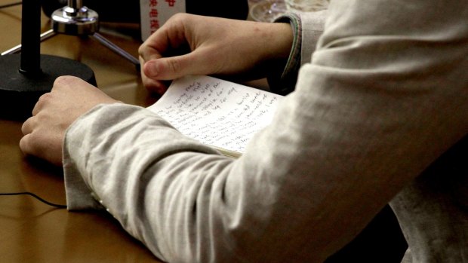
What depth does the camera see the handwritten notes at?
approx. 44.3 inches
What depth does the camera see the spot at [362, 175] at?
approx. 33.6 inches
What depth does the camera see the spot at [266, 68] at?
approx. 48.5 inches
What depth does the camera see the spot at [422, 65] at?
approx. 33.1 inches
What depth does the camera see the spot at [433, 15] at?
approx. 32.9 inches
